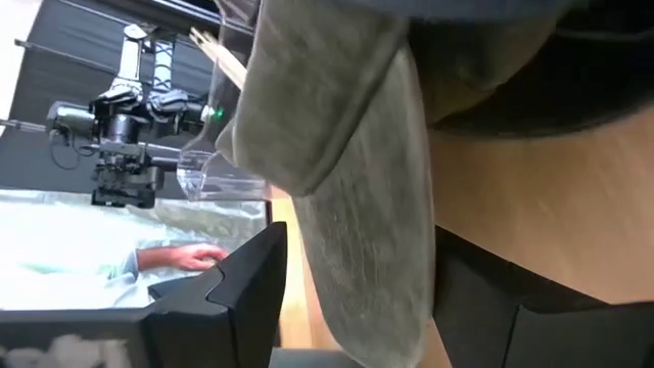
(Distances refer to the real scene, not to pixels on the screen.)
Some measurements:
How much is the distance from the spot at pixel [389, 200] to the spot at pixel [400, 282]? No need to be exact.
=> approx. 1 inch
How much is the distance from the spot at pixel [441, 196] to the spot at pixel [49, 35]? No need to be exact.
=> approx. 121 inches
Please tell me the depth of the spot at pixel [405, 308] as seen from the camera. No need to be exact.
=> approx. 4 inches
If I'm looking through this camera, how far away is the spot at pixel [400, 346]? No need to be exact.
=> approx. 4 inches
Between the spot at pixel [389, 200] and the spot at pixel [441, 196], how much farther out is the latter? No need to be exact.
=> approx. 4 inches
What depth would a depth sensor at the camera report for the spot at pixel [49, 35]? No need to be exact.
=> approx. 90 inches
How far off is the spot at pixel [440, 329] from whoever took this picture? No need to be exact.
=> approx. 4 inches
